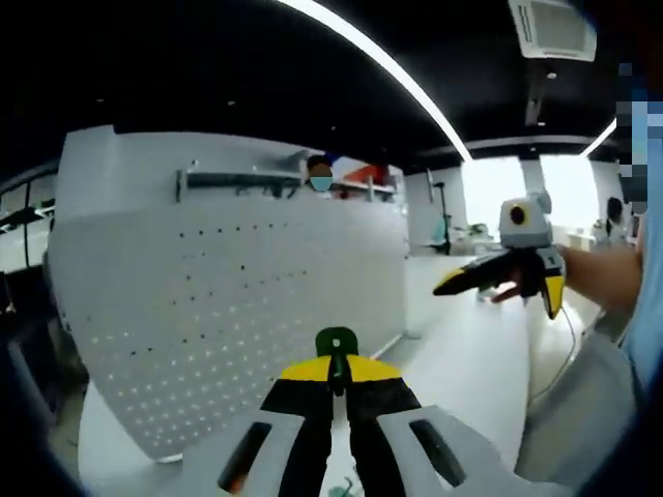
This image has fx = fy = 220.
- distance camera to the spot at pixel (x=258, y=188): 9.1 feet
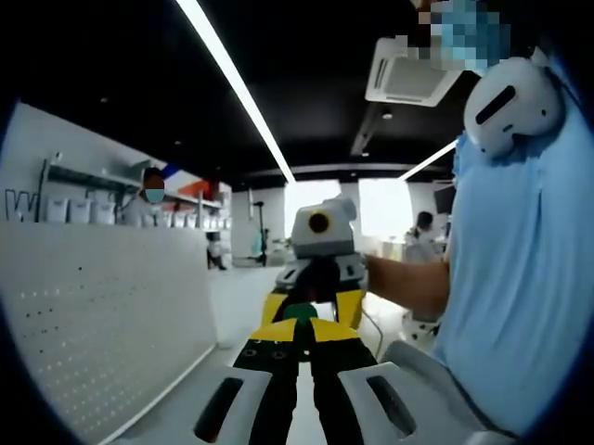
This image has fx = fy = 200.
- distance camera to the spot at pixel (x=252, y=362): 0.2 feet
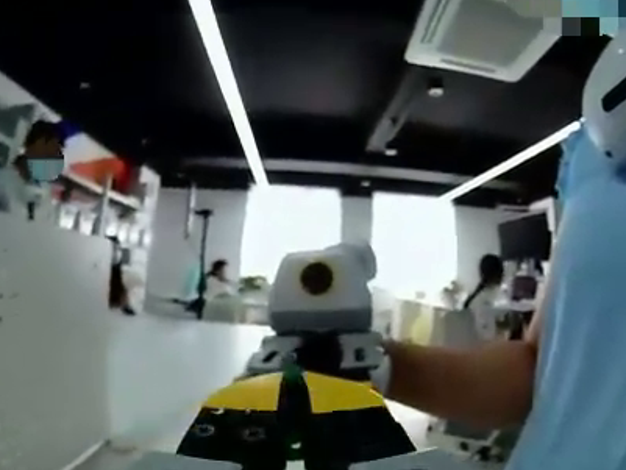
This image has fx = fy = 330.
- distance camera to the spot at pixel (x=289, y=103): 11.1 feet
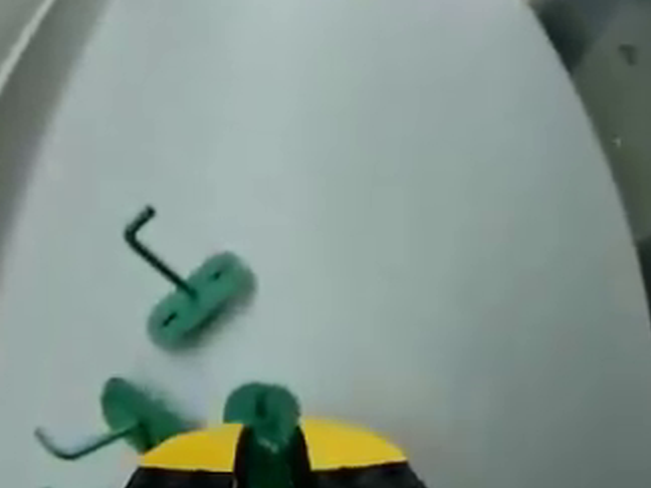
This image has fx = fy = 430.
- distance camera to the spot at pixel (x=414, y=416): 0.4 feet
